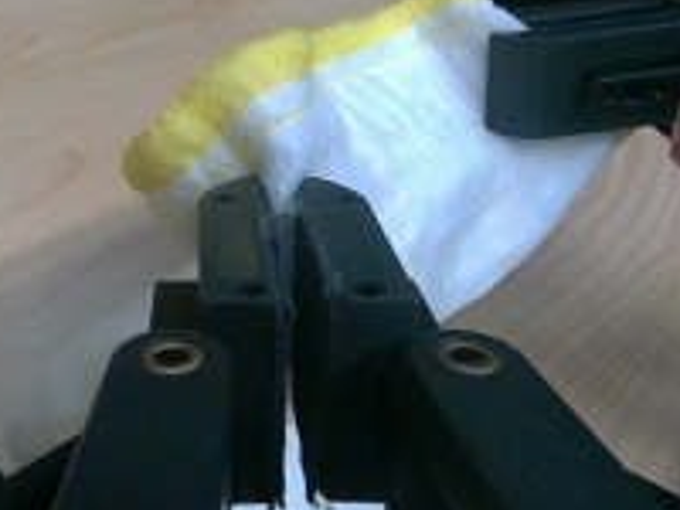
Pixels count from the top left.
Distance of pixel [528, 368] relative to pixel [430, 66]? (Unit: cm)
10.1
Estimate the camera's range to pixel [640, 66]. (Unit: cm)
16.6
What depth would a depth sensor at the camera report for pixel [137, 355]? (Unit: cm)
7.0
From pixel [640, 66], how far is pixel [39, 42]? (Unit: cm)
21.2
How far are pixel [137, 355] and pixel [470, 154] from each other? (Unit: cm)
10.9
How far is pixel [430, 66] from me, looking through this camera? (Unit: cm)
16.1
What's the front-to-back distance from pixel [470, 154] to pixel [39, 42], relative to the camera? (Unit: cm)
10.7
